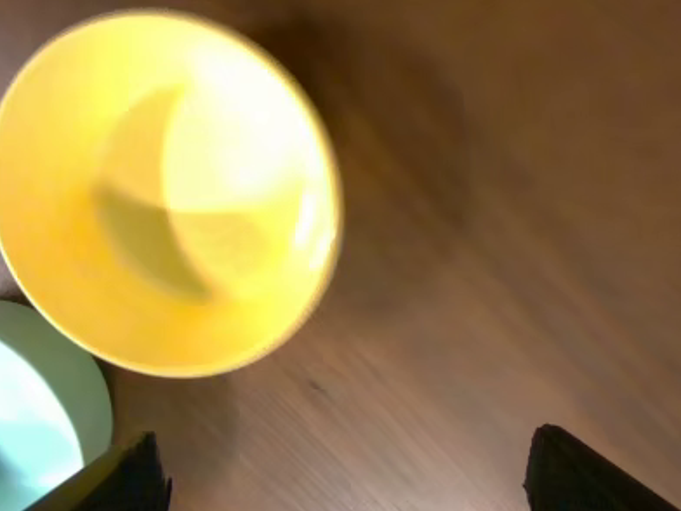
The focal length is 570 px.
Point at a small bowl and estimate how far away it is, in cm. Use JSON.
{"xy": [167, 211], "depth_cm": 23.5}
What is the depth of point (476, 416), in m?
0.25
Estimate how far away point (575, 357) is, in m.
0.24
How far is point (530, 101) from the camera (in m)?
0.21
